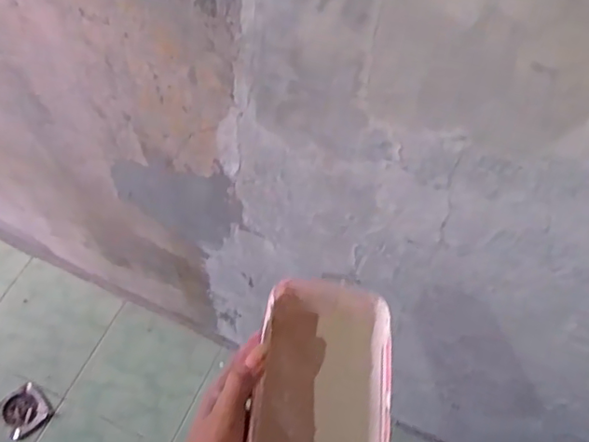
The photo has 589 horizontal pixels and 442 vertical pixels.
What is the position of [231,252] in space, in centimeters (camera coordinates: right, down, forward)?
(-11.4, 5.8, 103.5)

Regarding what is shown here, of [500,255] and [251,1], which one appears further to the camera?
[500,255]

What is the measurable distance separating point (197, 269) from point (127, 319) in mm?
425

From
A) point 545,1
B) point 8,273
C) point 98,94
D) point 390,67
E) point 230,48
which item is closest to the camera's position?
point 545,1

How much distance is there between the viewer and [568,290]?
0.701 meters

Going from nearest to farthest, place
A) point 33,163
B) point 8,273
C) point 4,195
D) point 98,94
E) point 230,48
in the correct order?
point 230,48 < point 98,94 < point 33,163 < point 4,195 < point 8,273

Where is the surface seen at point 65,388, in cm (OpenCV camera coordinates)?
(-57.1, 41.9, 141.3)

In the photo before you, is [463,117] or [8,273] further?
[8,273]

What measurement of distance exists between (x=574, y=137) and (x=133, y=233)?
93.1 cm

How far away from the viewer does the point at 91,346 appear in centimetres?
149.2

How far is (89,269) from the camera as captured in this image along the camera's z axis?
4.926ft

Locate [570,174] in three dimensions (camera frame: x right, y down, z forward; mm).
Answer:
(265, -44, 542)

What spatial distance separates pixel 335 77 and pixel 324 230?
11.89 inches

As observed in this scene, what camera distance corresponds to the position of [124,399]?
1.451 m

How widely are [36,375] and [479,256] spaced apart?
1184 millimetres

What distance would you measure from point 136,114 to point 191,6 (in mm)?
246

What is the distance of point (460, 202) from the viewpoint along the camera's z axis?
0.646 metres

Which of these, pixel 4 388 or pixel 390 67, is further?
pixel 4 388

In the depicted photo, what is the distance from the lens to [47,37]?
0.732 m

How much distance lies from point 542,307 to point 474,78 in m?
0.393

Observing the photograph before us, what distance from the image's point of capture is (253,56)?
23.62 inches

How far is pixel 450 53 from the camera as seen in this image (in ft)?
1.630

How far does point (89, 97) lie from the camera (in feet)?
2.621
